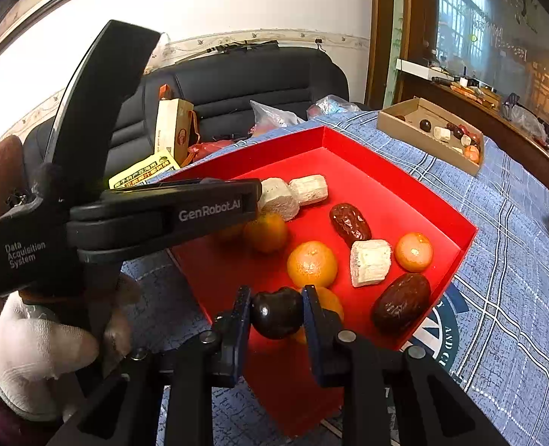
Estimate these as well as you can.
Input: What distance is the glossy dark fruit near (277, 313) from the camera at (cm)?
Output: 10.2 cm
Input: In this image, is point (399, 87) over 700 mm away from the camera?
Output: yep
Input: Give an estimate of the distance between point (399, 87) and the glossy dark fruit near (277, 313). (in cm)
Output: 130.7 cm
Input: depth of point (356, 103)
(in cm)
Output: 111.2 cm
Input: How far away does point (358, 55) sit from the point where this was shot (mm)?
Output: 1184 mm
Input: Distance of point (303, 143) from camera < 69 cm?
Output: yep
